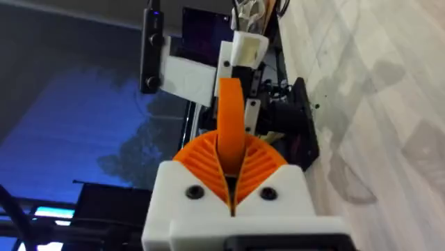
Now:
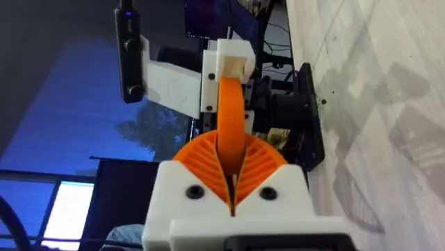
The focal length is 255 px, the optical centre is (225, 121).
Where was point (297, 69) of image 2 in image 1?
[291, 83]
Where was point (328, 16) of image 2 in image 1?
[319, 36]
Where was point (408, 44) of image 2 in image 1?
[387, 44]
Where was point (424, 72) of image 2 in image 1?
[401, 62]
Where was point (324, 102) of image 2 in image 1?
[317, 106]
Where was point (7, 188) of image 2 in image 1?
out of view
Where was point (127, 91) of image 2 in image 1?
[145, 82]
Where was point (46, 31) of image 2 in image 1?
[42, 56]
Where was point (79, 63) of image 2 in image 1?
[72, 89]
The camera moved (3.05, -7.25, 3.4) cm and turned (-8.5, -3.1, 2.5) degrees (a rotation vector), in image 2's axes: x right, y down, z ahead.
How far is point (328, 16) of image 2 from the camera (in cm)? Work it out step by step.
In image 1: (319, 36)
Lens distortion: small
Without the rotation = (319, 36) rotated by (8.5, 3.1, -2.5) degrees = (337, -16)
Parallax in y = -16 - 16 = -32 px
Pixels from centre = -16 - 121 = -137 px
Depth = (focal length * move down - pixels from centre * move ahead) / parallax = (255 * (-7.25) - (-137) * 3.4) / (-32) = (-1848.75 - (-465.8)) / (-32) = -1382.95 / (-32) = 43.2 cm
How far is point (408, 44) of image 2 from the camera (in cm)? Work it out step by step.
In image 1: (387, 44)
Lens distortion: small
Without the rotation = (387, 44) rotated by (8.5, 3.1, -2.5) degrees = (413, -12)
Parallax in y = -12 - 44 = -56 px
Pixels from centre = -12 - 121 = -133 px
Depth = (focal length * move down - pixels from centre * move ahead) / parallax = (255 * (-7.25) - (-133) * 3.4) / (-56) = (-1848.75 - (-452.2)) / (-56) = -1396.55 / (-56) = 24.9 cm
